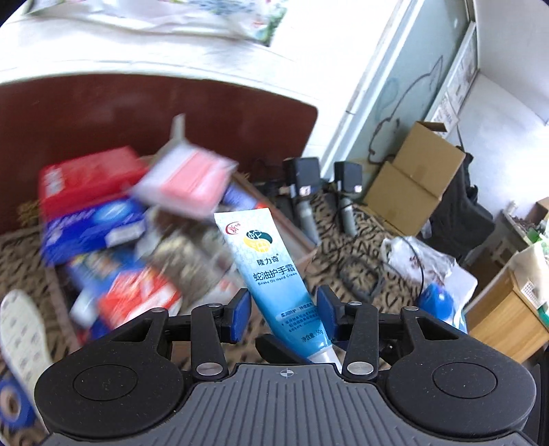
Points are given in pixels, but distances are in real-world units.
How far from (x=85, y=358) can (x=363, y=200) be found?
4.714ft

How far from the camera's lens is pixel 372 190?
4.366 feet

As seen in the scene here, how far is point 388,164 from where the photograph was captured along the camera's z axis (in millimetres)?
1247

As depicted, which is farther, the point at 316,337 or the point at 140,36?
the point at 140,36

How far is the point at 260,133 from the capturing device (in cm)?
56.3

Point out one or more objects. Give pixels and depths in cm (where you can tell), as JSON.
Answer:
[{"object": "white plastic bag", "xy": [422, 261], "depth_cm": 54.1}, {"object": "blue hand cream tube", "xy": [275, 274], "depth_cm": 14.8}, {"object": "dark red headboard", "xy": [103, 113], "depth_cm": 29.3}, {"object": "flowered insole", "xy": [24, 336]}, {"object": "wooden cabinet", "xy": [504, 316]}]

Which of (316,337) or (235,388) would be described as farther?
(316,337)

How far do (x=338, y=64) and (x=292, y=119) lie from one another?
250 millimetres

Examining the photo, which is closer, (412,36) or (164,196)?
(164,196)

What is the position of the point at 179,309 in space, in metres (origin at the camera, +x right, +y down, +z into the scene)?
(-0.093, 0.067, 0.207)

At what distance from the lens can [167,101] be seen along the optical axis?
36.0cm

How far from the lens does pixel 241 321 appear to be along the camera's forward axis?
111 mm

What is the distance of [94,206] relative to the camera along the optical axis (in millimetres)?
209

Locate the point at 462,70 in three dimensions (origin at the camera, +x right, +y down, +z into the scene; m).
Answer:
(1.320, -1.209, 1.263)

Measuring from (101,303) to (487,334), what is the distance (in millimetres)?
1642

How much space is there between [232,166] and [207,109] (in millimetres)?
205

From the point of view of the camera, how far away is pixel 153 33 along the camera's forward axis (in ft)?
0.894

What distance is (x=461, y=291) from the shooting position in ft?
1.387
